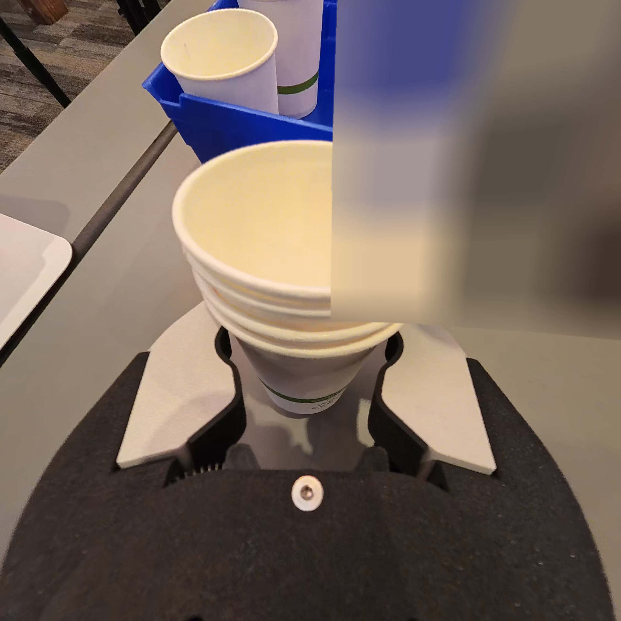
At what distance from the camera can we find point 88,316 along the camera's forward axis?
0.250 meters

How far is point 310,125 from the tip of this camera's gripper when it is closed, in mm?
123

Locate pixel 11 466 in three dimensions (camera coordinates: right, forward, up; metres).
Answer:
(-0.238, 0.207, -0.124)

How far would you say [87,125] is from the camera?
34.5 cm

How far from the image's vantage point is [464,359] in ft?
0.286

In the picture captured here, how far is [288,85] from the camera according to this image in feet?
0.939

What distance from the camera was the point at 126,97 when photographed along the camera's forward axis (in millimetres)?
361

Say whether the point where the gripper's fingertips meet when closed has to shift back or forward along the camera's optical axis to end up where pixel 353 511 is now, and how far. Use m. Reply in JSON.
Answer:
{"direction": "back", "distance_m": 0.097}

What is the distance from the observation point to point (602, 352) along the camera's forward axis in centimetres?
21.5

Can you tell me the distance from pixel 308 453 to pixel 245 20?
35.3 centimetres

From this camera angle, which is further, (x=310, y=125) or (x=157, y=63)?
(x=157, y=63)

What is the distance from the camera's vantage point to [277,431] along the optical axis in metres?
0.207

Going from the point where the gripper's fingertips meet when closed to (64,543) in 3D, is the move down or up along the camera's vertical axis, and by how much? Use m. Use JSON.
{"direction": "down", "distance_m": 0.048}

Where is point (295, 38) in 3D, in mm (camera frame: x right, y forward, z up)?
(-15, 248, 259)

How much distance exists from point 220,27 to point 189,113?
8.5 centimetres

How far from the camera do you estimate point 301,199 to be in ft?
0.398

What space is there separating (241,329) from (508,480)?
75 millimetres

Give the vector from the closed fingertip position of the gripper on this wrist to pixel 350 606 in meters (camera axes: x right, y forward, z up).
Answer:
(0.007, -0.107, -0.050)

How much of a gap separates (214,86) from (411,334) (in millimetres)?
225

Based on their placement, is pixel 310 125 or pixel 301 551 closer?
pixel 301 551

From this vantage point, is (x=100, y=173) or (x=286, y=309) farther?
(x=100, y=173)

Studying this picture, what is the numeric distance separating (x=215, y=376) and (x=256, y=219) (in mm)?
72

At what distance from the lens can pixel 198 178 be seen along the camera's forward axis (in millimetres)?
91

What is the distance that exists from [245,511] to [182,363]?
0.165 ft

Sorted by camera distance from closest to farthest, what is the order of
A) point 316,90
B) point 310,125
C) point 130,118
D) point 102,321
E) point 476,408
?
point 476,408 < point 310,125 < point 102,321 < point 316,90 < point 130,118

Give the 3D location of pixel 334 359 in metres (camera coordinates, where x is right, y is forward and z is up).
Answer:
(0.008, 0.088, -0.016)

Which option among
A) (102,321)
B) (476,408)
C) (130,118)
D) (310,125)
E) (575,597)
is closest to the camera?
(575,597)
